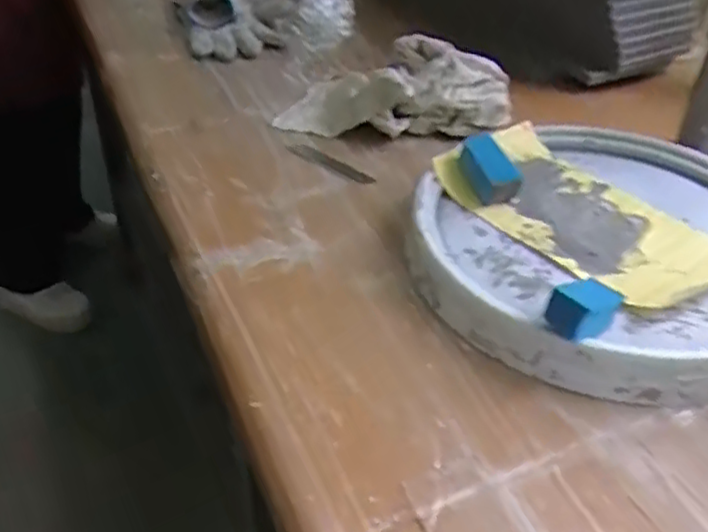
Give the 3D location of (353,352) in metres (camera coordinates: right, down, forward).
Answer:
(0.000, 0.058, 0.469)

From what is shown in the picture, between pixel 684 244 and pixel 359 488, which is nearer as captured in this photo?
pixel 359 488

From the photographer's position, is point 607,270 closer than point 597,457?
No

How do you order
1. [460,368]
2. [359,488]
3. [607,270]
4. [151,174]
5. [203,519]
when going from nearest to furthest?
[359,488], [460,368], [607,270], [151,174], [203,519]

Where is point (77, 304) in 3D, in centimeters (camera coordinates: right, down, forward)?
(-58.8, 8.2, 149.1)

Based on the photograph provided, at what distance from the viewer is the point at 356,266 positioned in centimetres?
53.4

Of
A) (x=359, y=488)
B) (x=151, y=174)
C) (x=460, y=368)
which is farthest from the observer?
(x=151, y=174)

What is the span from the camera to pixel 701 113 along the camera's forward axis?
0.639m

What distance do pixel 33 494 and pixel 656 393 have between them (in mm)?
1346

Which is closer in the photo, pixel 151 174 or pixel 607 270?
pixel 607 270

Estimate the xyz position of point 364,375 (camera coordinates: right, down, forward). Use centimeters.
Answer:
(0.7, 7.1, 45.2)

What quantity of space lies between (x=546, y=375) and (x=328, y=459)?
0.154 metres

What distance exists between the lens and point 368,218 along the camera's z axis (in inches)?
23.05

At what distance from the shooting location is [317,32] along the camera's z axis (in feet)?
2.963

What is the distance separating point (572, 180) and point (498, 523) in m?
0.328

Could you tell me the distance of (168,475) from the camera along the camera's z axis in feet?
4.550

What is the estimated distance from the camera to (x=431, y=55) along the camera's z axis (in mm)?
700

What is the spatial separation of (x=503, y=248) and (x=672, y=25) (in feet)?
1.503

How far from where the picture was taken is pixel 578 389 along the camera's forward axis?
443mm

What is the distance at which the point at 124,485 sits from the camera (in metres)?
1.400

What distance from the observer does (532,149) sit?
630 mm

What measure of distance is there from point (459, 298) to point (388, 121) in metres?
0.262

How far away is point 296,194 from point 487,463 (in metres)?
0.296
